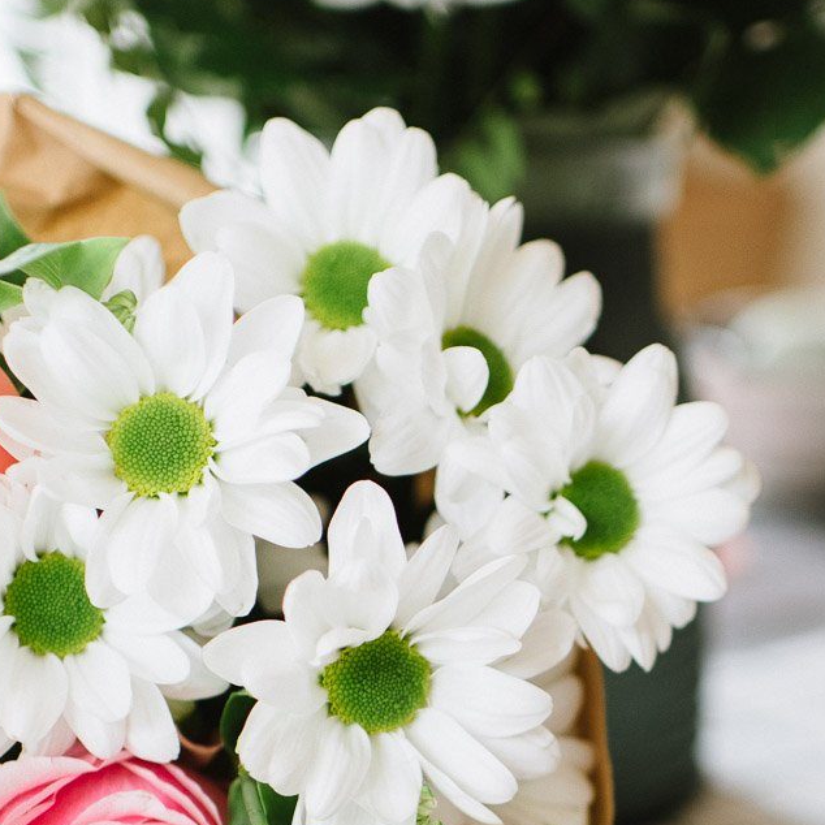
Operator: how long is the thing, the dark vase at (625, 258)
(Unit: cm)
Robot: 16.1 cm
